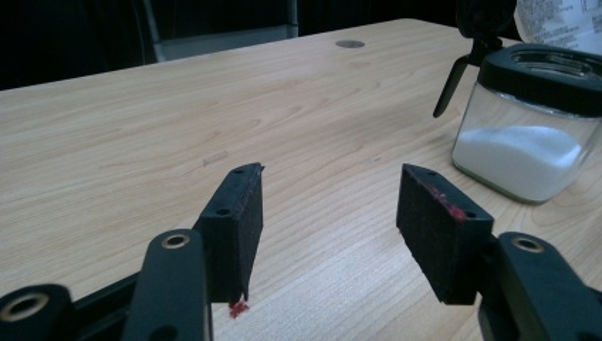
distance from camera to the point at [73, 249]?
Maybe 178 mm.
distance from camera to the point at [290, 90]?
Maybe 361 mm.
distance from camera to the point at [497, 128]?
Maybe 200 mm.
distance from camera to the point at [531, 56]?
Maybe 212 mm.
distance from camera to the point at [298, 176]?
Maybe 232 mm.
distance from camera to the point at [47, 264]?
Maybe 169 mm.
